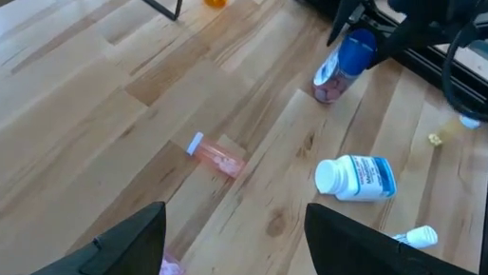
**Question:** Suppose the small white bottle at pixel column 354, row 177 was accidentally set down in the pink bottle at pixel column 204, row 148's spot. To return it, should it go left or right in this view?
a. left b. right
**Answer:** b.

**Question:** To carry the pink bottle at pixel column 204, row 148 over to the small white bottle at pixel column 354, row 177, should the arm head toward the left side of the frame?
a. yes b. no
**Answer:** b.

